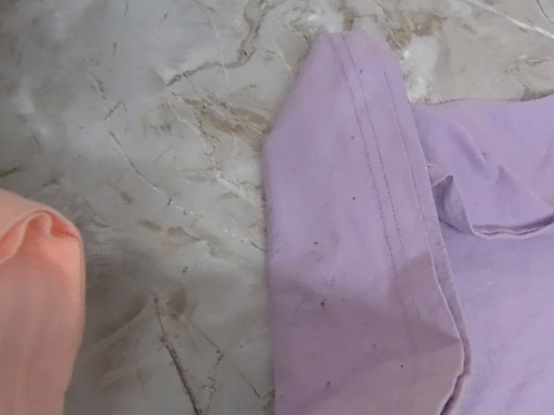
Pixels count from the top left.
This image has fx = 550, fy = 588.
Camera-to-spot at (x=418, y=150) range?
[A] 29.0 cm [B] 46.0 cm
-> [A] 29.0 cm
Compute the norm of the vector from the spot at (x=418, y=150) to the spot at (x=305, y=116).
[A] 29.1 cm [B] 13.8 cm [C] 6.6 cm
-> [C] 6.6 cm
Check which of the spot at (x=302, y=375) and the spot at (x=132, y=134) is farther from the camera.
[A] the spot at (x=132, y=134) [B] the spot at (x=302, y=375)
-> [A] the spot at (x=132, y=134)
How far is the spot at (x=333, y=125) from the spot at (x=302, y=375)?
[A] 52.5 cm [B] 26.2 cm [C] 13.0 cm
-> [C] 13.0 cm
